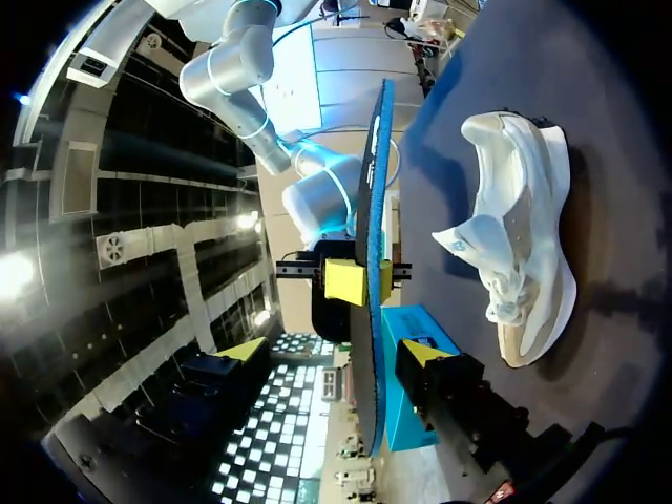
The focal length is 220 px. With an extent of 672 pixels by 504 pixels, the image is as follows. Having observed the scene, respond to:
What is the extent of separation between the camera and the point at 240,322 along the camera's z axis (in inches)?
266.29

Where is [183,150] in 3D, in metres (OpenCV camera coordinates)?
(-3.665, -2.596, 4.015)

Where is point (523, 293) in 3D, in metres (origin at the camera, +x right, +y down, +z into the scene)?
(0.170, 0.032, 0.144)

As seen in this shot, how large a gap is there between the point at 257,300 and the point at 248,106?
298.85 inches

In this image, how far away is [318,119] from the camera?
1.641 m

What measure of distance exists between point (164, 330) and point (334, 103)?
5.643 m

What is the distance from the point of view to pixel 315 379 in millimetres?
6182

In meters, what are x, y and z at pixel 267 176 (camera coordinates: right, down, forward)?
(-0.680, -0.820, 2.088)

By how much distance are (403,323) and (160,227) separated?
5.513 m

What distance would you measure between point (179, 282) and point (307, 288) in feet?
13.508

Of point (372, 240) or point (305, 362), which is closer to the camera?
point (372, 240)

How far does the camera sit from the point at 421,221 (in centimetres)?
68.4

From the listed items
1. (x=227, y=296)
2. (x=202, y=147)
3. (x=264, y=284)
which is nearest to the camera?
(x=202, y=147)

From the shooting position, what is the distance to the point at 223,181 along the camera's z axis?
19.141 feet

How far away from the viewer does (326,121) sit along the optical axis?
6.170 feet

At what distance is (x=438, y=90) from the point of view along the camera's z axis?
1.265ft

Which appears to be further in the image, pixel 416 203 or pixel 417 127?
pixel 416 203

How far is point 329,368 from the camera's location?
11.570 ft

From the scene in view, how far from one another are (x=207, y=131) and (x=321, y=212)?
21.371 ft

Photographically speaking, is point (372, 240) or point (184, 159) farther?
point (184, 159)

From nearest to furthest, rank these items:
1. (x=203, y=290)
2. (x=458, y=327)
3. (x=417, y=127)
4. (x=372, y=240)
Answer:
(x=372, y=240), (x=458, y=327), (x=417, y=127), (x=203, y=290)

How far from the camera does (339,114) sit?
1865 millimetres

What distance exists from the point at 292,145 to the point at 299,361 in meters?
7.121
